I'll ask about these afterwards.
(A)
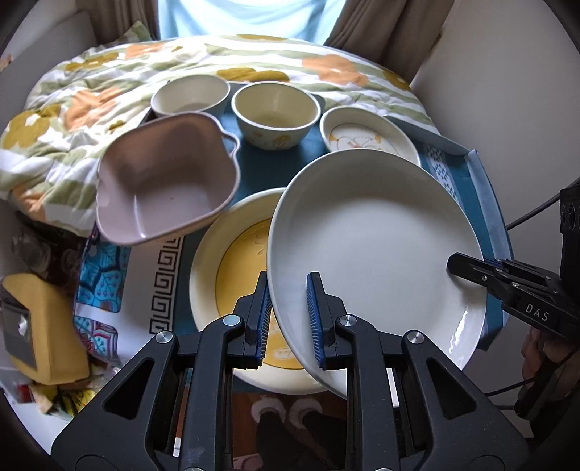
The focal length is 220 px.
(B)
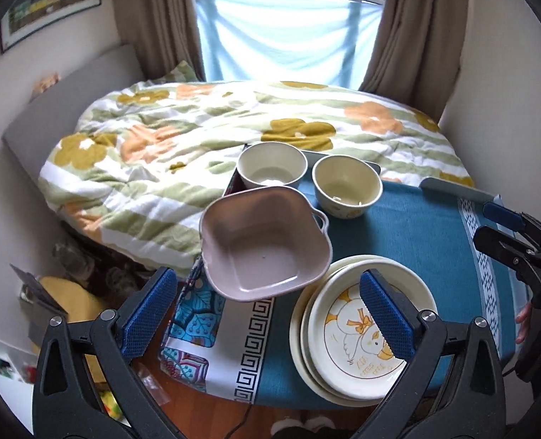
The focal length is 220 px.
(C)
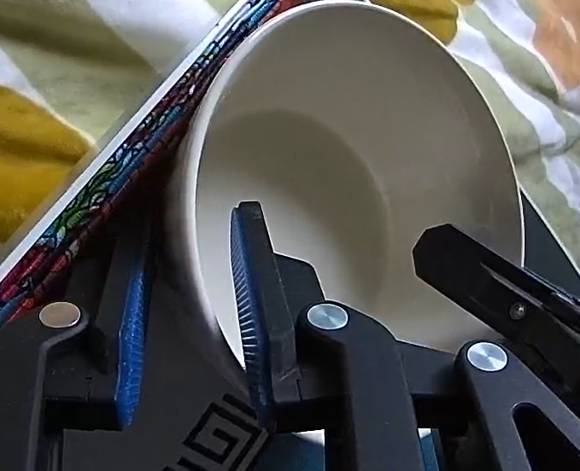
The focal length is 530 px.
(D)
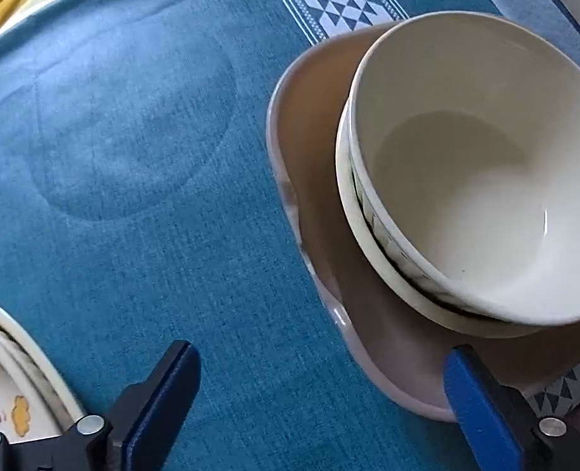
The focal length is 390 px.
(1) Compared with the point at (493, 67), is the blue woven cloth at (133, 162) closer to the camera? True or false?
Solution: False.
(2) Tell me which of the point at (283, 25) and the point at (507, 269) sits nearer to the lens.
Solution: point at (507, 269)
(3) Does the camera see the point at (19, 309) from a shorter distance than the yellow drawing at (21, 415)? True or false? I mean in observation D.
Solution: False.
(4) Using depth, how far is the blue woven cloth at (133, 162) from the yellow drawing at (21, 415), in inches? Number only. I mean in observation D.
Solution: 6
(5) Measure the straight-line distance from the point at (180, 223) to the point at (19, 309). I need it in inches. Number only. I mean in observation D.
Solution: 4
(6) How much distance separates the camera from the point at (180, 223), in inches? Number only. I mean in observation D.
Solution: 7
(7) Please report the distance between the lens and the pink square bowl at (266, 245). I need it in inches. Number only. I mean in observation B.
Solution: 13
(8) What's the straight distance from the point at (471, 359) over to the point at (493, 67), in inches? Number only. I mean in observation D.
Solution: 5
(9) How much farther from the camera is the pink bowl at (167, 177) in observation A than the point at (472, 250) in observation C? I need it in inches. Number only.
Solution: 4
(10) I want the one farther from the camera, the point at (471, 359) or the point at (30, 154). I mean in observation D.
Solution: point at (30, 154)
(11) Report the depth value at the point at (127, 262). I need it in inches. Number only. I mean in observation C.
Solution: 4
